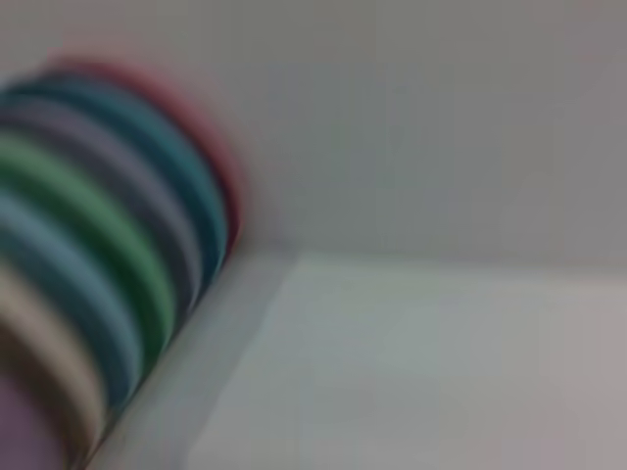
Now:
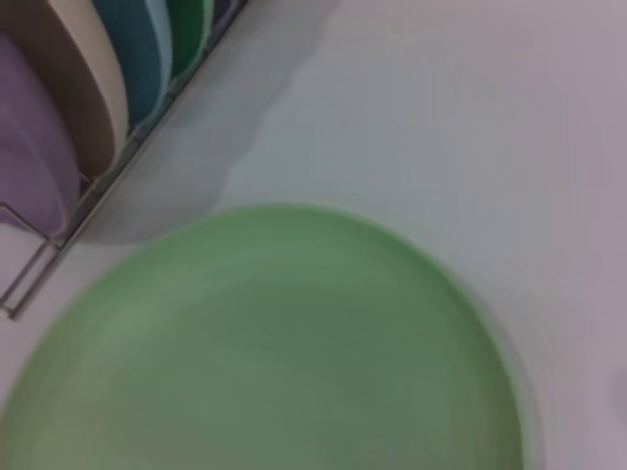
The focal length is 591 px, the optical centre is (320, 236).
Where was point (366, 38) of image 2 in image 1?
[293, 333]
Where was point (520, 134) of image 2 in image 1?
[422, 408]
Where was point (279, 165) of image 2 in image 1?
[225, 453]
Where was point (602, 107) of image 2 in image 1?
[482, 380]
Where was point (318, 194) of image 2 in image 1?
out of view
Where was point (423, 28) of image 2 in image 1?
[337, 322]
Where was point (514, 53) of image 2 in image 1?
[409, 339]
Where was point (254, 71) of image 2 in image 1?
[202, 368]
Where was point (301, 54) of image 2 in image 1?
[241, 350]
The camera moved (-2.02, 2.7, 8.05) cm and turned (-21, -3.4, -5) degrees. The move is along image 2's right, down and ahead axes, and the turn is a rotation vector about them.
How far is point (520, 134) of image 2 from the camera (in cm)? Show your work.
Same point in image 1: (422, 408)
Lens distortion: small
With the camera's turn undone = (422, 408) rotated by (21, 3.4, 5) degrees = (448, 197)
Parallax in x = 448 - 520 = -72 px
Pixels from centre = 448 - 320 = 128 px
Depth = (focal length * move right - pixels from centre * move ahead) / parallax = (591 * (-2.02) - 128 * 8.05) / (-72) = (-1193.82 - 1030.4) / (-72) = -2224.22 / (-72) = 30.9 cm
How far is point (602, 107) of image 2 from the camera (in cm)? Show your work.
Same point in image 1: (482, 380)
Lens distortion: small
With the camera's turn undone = (482, 380) rotated by (21, 3.4, 5) degrees = (512, 176)
Parallax in x = 512 - 602 = -90 px
Pixels from centre = 512 - 320 = 192 px
Depth = (focal length * move right - pixels from centre * move ahead) / parallax = (591 * (-2.02) - 192 * 8.05) / (-90) = (-1193.82 - 1545.6) / (-90) = -2739.42 / (-90) = 30.4 cm
